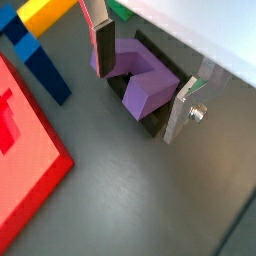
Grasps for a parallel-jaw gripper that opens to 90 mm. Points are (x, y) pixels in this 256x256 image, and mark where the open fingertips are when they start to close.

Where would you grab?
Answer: [[26, 79], [52, 50]]

